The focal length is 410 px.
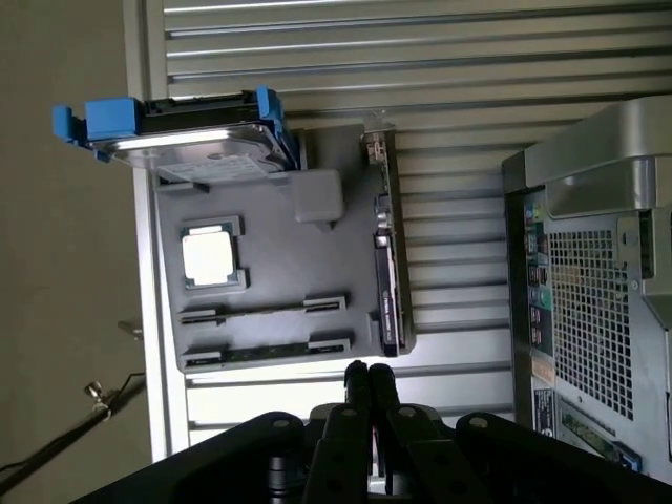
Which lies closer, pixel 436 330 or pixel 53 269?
pixel 436 330

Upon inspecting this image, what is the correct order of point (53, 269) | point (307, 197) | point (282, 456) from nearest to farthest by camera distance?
1. point (282, 456)
2. point (307, 197)
3. point (53, 269)

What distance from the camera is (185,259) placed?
1.159 ft

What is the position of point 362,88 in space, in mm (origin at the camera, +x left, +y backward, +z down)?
(-25, -371, -151)

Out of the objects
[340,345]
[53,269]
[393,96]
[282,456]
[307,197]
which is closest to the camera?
[282,456]

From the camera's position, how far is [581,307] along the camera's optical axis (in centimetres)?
27.7

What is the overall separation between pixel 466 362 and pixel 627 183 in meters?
0.211

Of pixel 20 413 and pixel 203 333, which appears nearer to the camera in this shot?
pixel 203 333

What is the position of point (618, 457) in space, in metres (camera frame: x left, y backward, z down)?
(-0.172, -0.248, 0.122)

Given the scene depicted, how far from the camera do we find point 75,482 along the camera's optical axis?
128.2cm

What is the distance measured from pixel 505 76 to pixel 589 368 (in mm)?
256

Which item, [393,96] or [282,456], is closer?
[282,456]

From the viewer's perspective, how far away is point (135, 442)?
1.273 meters

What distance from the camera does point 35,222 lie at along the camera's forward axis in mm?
1260

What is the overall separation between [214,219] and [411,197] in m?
0.175

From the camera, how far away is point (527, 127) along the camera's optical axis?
0.369 metres

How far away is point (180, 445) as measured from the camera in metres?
0.380

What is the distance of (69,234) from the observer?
1.256 metres

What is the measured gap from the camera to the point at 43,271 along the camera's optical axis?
49.62 inches

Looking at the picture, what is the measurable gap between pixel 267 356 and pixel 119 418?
3.891 feet

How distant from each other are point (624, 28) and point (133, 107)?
412 millimetres

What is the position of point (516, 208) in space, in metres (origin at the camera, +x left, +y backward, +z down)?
(-0.155, -0.353, -0.041)

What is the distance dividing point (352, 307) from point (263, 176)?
13.5 cm
